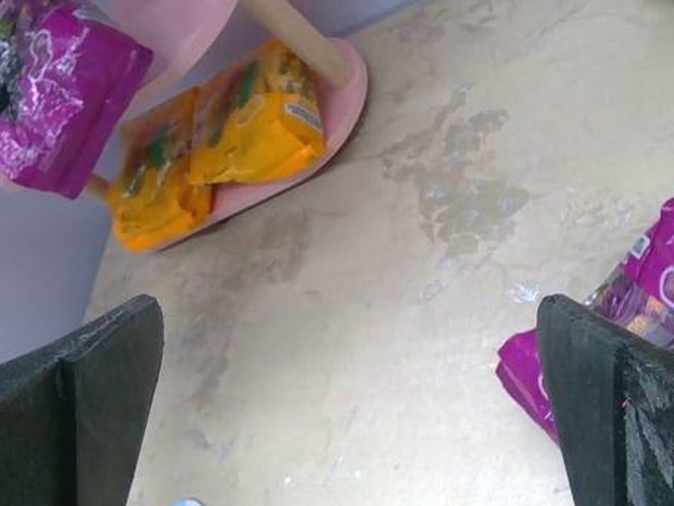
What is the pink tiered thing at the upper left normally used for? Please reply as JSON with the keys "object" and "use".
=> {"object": "pink tiered shelf", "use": "holding or displaying items"}
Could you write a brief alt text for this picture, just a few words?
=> Gripper above colourful packets and pink shelf
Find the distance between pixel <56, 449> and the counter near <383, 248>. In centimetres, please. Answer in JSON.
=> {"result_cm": 46.1}
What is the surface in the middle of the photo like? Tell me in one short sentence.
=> It is a pale beige surface with worn, patchy marks.
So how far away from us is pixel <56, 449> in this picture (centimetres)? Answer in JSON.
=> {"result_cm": 9.8}
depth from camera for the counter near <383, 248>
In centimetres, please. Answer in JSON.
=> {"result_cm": 55.0}
